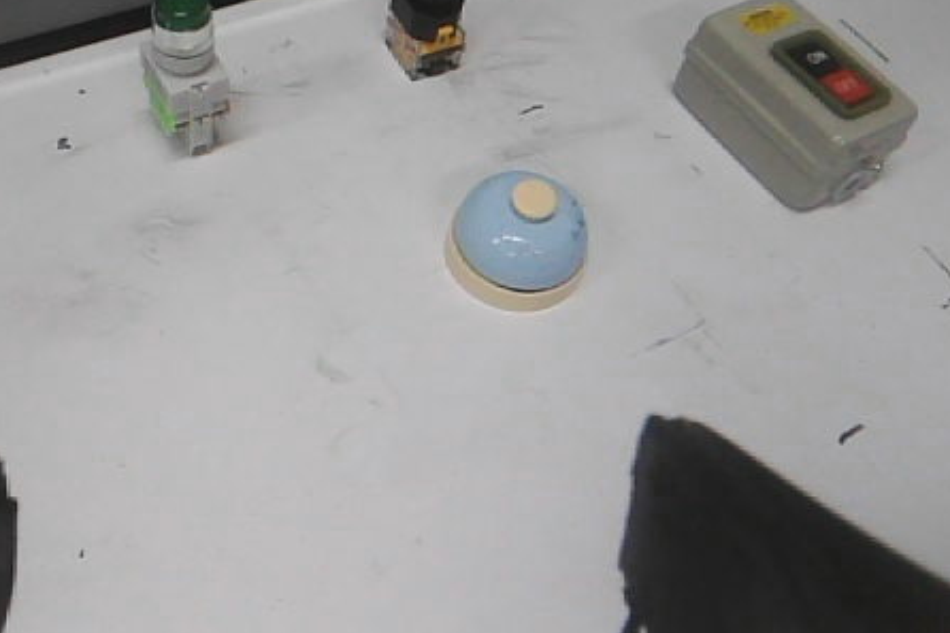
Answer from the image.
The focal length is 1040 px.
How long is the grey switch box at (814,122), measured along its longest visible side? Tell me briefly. It's 109 mm long.
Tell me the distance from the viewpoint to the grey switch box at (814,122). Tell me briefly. The depth is 475 mm.
